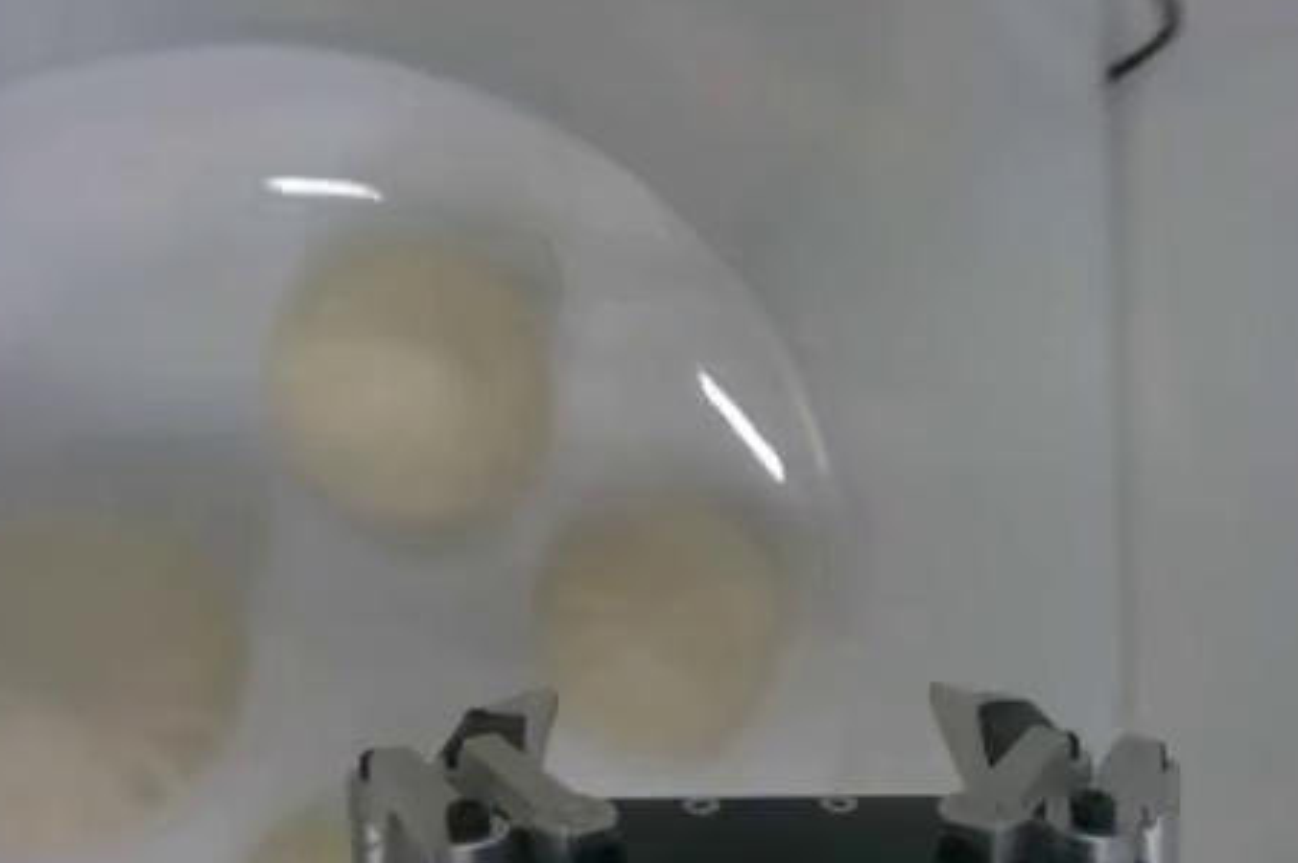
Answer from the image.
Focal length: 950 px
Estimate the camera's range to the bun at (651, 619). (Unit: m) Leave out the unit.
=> 0.309
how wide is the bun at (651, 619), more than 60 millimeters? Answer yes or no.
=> yes
